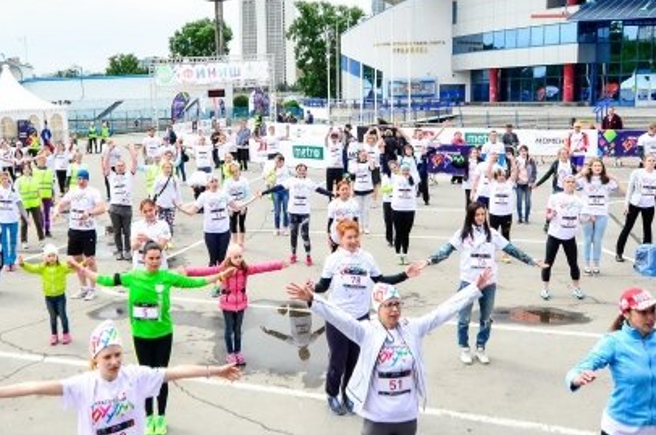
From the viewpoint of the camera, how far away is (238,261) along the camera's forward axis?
690cm

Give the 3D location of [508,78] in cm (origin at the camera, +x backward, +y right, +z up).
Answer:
(-5227, 1349, 1062)

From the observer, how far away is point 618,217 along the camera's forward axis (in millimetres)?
16921

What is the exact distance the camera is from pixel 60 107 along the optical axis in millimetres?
39419

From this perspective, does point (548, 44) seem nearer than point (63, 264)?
No

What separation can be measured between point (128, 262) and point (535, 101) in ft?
138

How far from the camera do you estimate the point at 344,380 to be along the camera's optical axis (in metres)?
7.12

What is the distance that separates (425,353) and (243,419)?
2691 mm

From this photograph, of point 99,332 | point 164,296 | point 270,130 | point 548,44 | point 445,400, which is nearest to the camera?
point 99,332

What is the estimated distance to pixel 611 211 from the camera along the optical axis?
1777cm

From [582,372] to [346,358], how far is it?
2.80m

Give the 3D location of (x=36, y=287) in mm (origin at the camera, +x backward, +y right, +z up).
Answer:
(-11452, -5012, -1178)

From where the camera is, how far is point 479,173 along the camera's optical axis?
14160 millimetres

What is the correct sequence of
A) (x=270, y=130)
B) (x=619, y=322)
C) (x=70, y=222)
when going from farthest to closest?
1. (x=270, y=130)
2. (x=70, y=222)
3. (x=619, y=322)

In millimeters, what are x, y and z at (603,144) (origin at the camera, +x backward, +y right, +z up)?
(-24254, 9444, 2572)

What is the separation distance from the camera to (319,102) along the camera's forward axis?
61325mm

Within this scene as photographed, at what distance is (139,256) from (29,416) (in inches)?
85.4

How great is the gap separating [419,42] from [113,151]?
44865 millimetres

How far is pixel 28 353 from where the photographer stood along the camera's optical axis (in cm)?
862

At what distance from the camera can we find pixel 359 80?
59384 mm

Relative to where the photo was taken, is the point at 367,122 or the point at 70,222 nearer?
the point at 70,222

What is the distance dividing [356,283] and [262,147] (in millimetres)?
19036

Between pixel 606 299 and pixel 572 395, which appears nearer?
pixel 572 395
